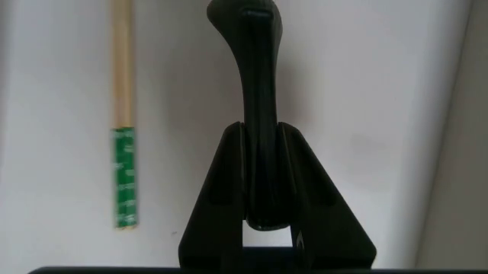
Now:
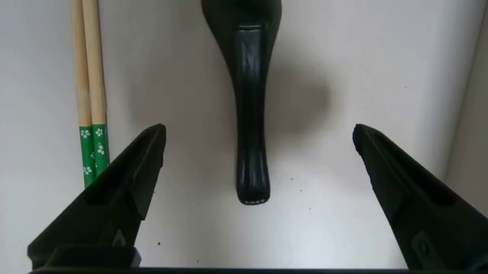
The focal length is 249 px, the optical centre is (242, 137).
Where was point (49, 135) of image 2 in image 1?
[84, 136]
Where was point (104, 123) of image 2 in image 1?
[132, 126]
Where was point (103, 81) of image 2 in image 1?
[132, 89]
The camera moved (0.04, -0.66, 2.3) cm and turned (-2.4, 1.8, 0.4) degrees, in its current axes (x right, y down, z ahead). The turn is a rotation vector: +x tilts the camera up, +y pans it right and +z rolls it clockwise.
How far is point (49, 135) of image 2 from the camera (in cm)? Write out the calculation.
In image 1: (84, 136)
Lens distortion: small
Without the rotation = (84, 136) rotated by (2.4, -1.8, -0.4) degrees = (73, 127)
Parallax in x = 73 − 49 = 24 px
Pixels from centre = 73 − 242 = -169 px
Depth = (focal length × move right − pixels from centre × move ahead) / parallax = (249 × 0.04 − (-169) × 2.3) / 24 = (9.96 − (-388.7)) / 24 = 398.66 / 24 = 16.6 cm
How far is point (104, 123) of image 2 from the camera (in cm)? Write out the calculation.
In image 1: (132, 126)
Lens distortion: small
Without the rotation = (132, 126) rotated by (2.4, -1.8, -0.4) degrees = (122, 116)
Parallax in x = 122 − 104 = 18 px
Pixels from centre = 122 − 242 = -120 px
Depth = (focal length × move right − pixels from centre × move ahead) / parallax = (249 × 0.04 − (-120) × 2.3) / 18 = (9.96 − (-276)) / 18 = 285.96 / 18 = 15.9 cm
